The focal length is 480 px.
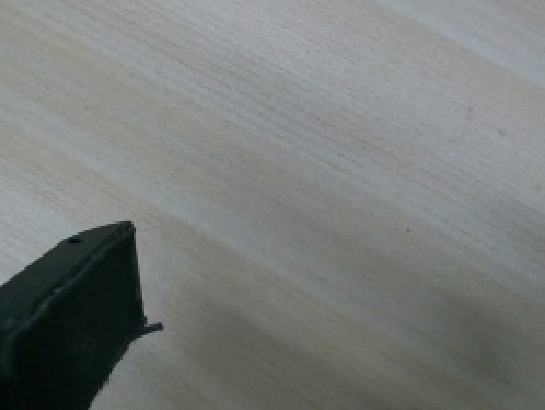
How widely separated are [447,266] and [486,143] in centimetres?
3.6

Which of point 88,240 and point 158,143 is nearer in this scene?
point 88,240

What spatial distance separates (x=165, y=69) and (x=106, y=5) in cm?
2.7

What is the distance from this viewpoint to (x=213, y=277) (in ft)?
0.39

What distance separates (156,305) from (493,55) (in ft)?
0.37

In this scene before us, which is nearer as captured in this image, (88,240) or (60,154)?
(88,240)

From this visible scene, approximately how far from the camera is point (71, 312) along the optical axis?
70 mm

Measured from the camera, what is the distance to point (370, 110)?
5.04 inches

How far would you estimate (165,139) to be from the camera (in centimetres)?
12.9

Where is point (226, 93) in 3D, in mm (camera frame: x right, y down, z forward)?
(-12, -30, 131)

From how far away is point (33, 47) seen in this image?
0.452 ft

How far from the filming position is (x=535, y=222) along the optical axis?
118 mm

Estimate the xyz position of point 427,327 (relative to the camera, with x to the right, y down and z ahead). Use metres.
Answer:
(0.038, 0.030, 0.114)

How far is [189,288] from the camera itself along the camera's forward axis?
12.0 cm

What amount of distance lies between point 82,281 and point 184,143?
0.06 meters

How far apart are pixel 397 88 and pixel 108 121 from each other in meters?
0.08

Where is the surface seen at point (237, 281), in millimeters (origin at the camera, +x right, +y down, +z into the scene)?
(-8, 19, 119)

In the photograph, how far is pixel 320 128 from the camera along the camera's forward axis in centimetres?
12.7

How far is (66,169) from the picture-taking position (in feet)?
0.42

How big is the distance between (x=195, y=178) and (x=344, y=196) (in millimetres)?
39
